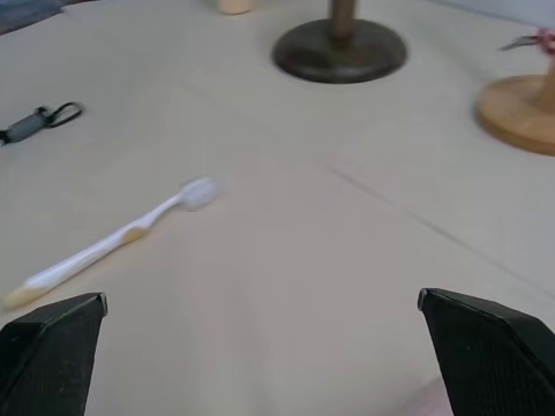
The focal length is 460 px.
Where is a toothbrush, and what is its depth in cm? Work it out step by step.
Pixel: (197, 193)
Opposite edges: (1, 302), (215, 183)
Size in the image = sqrt((215 - 1)^2 + (302 - 183)^2) = 245 px
Actual size ≈ 18.1 cm
Distance = focal length * actual size / size in the image = 460 * 18.1 / 245 = 34.0 cm
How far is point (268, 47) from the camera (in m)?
0.558
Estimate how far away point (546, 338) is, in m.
0.070
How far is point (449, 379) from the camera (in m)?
0.091
